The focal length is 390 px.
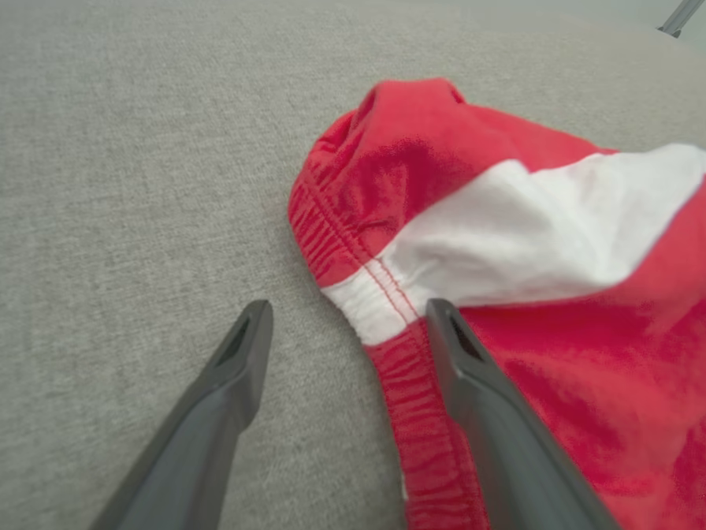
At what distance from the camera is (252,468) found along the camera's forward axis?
9.7cm

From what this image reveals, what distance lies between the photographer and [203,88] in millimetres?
176

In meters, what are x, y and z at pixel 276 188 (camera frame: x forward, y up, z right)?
(0.149, 0.029, -0.029)

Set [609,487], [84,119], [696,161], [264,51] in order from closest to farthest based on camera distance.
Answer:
[609,487], [696,161], [84,119], [264,51]

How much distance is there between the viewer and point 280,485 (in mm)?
96

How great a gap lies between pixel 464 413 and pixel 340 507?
4.6 centimetres

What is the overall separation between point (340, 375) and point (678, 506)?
0.325 feet

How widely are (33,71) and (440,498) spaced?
21.7 cm

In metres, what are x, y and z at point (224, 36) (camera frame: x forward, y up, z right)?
(0.211, 0.123, -0.069)

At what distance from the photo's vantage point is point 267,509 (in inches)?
3.66

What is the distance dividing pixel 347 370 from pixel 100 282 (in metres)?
0.077

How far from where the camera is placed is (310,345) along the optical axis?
11.8cm

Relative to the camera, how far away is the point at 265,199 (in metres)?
0.145

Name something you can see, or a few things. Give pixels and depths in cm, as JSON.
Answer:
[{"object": "grey table", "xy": [51, 178], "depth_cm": 12.8}, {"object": "red-and-white garment", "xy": [562, 298], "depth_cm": 9.4}]

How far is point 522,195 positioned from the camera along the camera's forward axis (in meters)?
0.093

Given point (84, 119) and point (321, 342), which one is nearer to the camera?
point (321, 342)

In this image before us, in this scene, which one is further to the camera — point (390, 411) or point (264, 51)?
point (264, 51)

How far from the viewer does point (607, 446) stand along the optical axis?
0.091 metres
